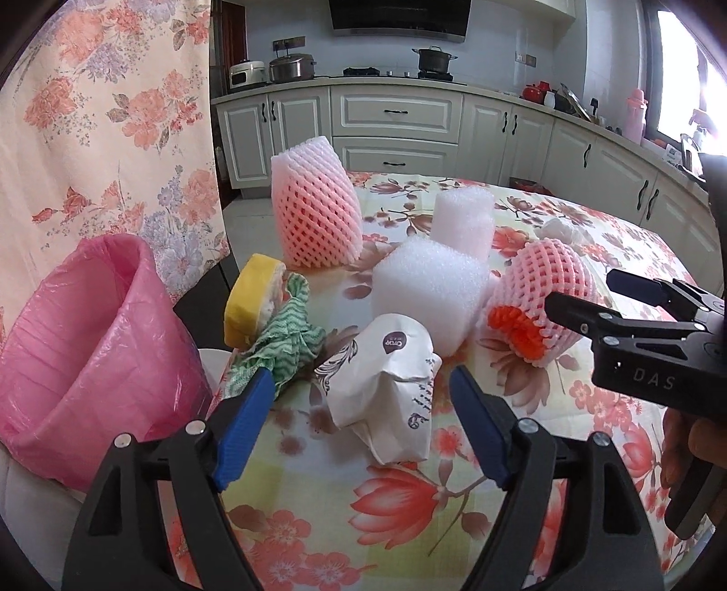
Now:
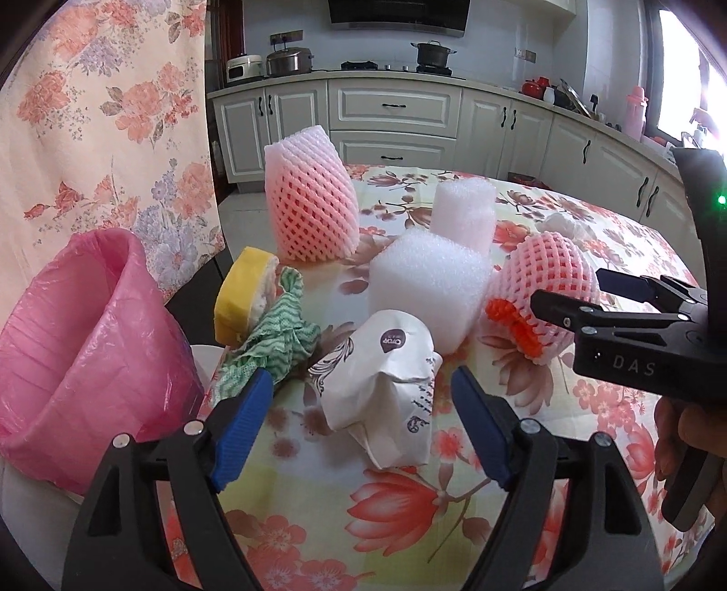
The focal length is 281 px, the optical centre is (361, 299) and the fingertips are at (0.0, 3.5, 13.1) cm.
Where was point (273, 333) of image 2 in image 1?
[280, 336]
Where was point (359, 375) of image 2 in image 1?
[362, 375]
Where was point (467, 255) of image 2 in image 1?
[465, 261]
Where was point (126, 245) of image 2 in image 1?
[136, 251]
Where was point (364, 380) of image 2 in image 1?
[367, 379]
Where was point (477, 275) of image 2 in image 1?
[474, 281]
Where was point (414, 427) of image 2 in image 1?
[415, 423]
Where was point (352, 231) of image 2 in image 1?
[355, 238]
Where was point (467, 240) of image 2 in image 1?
[466, 247]
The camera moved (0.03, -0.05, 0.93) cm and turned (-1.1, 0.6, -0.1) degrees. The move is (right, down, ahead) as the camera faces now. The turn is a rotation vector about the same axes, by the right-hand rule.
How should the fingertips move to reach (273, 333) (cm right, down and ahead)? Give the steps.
Same point in image 1: (280, 336)
Lens distortion: small
Without the rotation = (280, 336) rotated by (1.1, -0.6, 0.1) degrees = (277, 330)
Disparity in x = 277 − 273 = 4 px, too small to triangulate
Depth by eye ≈ 16.0 cm
Right of the camera ≈ -5.2 cm
Down from the camera ≈ 2.0 cm
From the fingertips = (right, down, depth) − fingertips = (-5.2, 2.0, 16.0) − (0.0, 3.5, 13.1) = (-5.2, -1.5, 2.9) cm
Between the fingers? no
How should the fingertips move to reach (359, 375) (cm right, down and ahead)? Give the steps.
Same point in image 1: (362, 375)
Lens distortion: small
Without the rotation = (362, 375) rotated by (1.1, -0.6, 0.1) degrees = (359, 369)
Disparity in y = 369 − 375 = -6 px, too small to triangulate
Depth by eye ≈ 12.8 cm
Right of the camera = (x − centre x) × depth ÷ focal length = (359 − 361) × 12.8 ÷ 281 = -0.1 cm
Down from the camera = (y − centre y) × depth ÷ focal length = (375 − 299) × 12.8 ÷ 281 = 3.5 cm
From the fingertips = (right, down, depth) − fingertips = (-0.1, 3.5, 12.8) − (0.0, 3.5, 13.1) = (-0.1, 0.0, -0.3) cm
Between the fingers? yes
